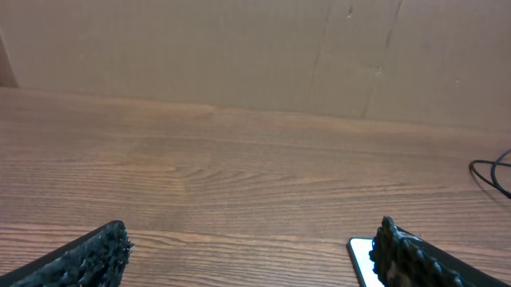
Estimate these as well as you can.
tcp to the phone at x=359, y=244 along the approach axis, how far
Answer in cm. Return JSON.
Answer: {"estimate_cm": 14.7}
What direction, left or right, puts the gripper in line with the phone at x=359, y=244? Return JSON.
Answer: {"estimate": "right"}
